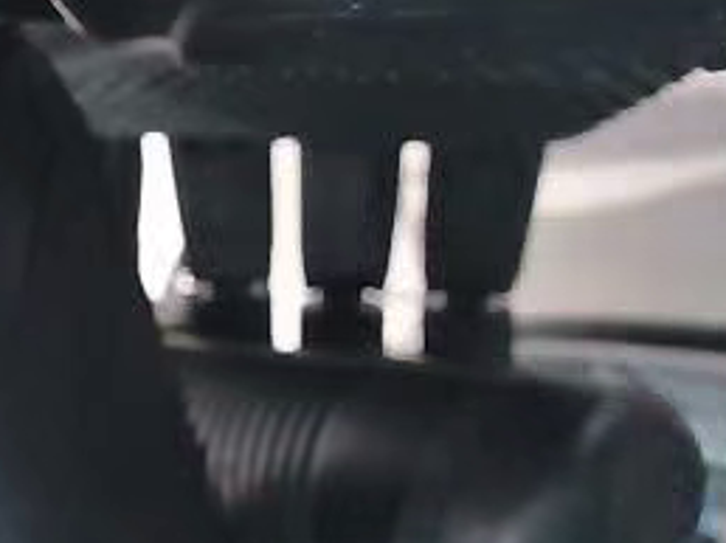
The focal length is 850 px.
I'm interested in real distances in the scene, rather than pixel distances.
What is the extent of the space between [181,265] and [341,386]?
52mm

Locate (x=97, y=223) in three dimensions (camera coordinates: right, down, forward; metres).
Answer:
(-0.022, -0.004, 0.068)

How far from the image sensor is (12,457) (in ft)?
0.188

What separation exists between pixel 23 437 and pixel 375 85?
5.1 cm

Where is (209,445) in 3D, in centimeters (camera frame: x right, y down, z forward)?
(-2.1, 2.4, 11.3)

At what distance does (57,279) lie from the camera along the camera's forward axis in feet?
0.204

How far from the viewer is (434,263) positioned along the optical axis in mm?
139

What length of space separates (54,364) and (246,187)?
8.2 centimetres

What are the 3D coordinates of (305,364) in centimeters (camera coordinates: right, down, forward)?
(-0.8, 1.3, 11.7)

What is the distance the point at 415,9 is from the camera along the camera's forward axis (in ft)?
0.213

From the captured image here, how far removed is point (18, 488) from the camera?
0.190ft

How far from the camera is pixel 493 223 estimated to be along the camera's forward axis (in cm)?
13.7

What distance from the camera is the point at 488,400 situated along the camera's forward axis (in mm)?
103

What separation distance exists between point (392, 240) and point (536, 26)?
8.3 centimetres

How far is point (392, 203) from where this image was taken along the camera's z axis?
141 millimetres

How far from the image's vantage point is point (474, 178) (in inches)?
5.19
